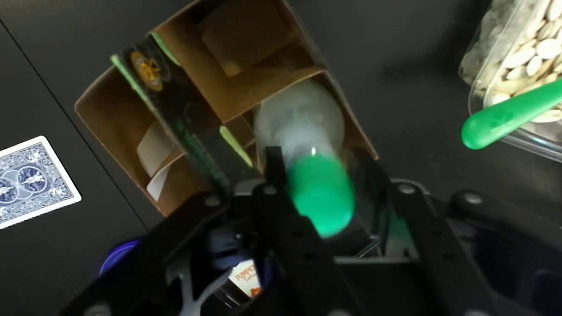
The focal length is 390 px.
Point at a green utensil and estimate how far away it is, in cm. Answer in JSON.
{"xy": [501, 118], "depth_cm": 22.8}
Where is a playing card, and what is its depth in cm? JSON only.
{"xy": [16, 183], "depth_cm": 33.7}
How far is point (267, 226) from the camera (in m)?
0.102
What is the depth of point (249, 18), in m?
0.283
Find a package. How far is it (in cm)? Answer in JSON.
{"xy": [527, 49], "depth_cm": 25.3}
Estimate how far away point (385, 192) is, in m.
0.128
